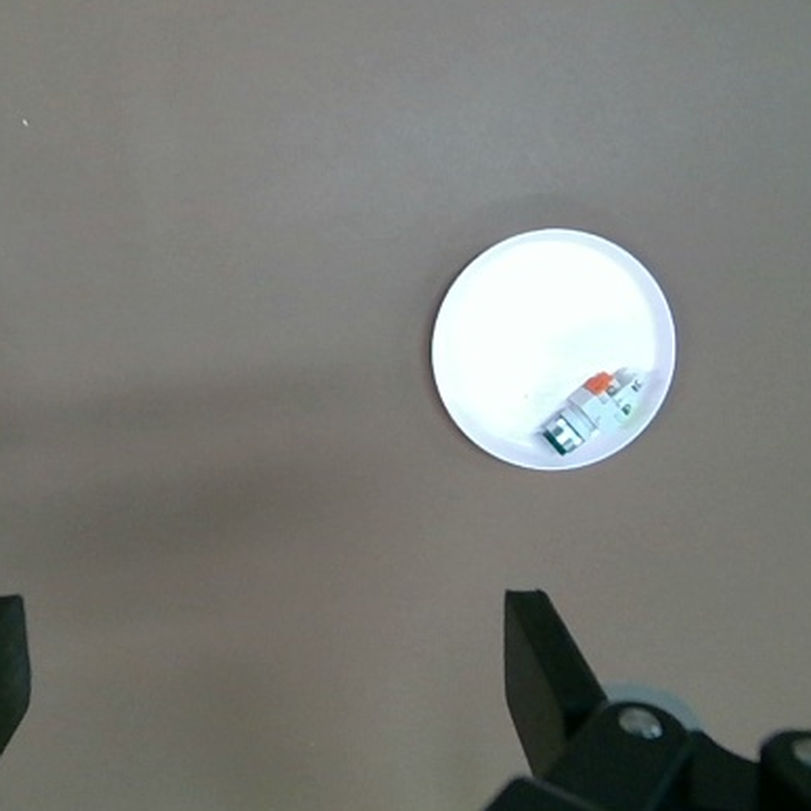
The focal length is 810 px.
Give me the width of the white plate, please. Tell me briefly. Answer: 0.184 meters wide.
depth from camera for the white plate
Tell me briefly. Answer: Looks like 0.626 meters.
